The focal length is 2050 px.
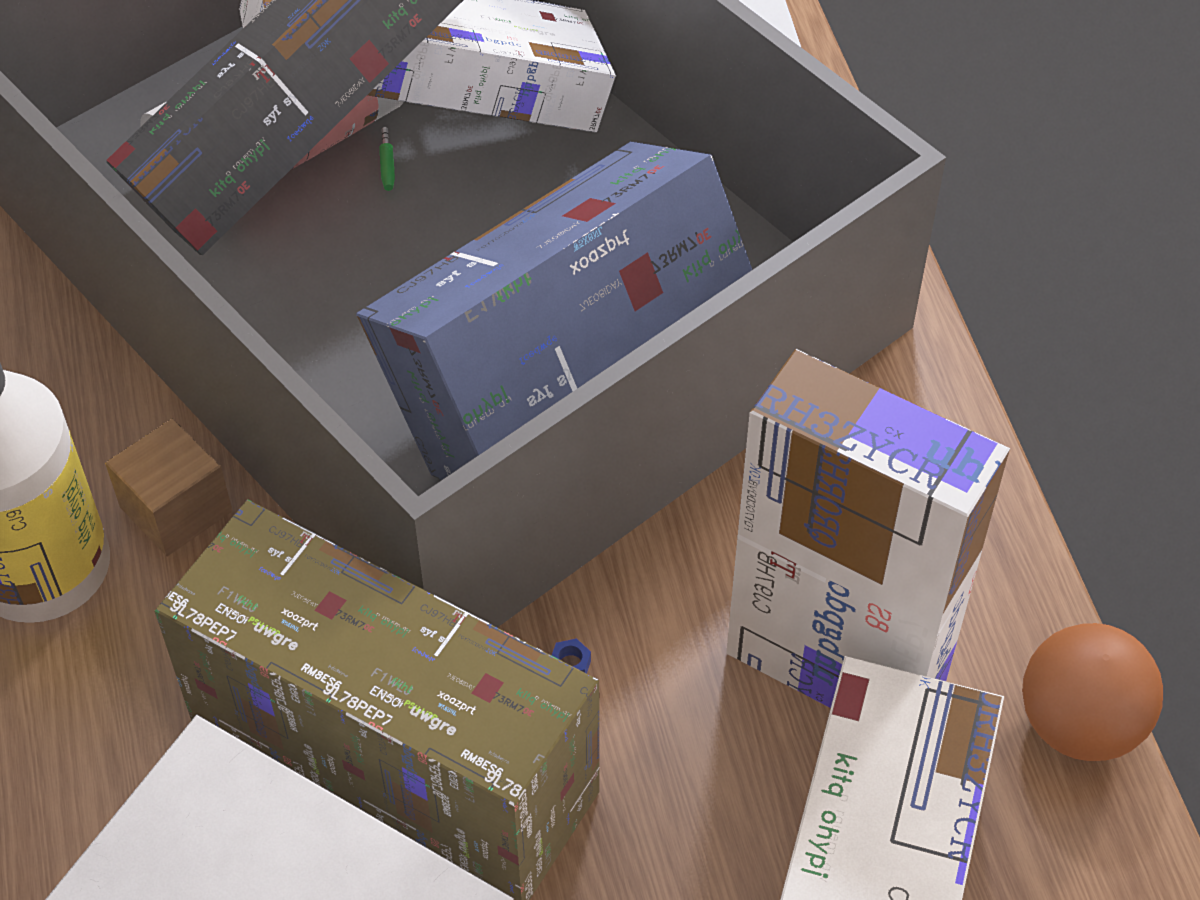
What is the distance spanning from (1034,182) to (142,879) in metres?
1.661

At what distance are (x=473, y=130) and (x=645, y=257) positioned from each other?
0.682ft

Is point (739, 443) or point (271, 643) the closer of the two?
point (271, 643)

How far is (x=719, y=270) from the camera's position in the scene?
94.7 cm

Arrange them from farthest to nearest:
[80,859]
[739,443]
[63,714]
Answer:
[739,443] > [63,714] > [80,859]

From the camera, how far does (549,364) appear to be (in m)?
0.906

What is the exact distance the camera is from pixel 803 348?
945mm

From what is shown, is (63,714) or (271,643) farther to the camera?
(63,714)

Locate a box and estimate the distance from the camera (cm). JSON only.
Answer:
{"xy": [855, 530], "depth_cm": 78.1}

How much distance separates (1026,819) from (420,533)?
282mm

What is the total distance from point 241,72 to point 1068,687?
0.446m

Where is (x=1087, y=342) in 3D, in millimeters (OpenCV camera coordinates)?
(495, -109, 2086)

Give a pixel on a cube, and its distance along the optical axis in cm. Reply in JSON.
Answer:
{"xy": [169, 486], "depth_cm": 91.4}

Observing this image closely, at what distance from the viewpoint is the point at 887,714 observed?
80.5cm

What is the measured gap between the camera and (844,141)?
0.960m

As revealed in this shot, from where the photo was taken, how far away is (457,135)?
1.089 metres

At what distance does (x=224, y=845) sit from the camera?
29.74 inches

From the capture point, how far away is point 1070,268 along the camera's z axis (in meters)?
2.144

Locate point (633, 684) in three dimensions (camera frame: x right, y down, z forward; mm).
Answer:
(15, 103, 898)
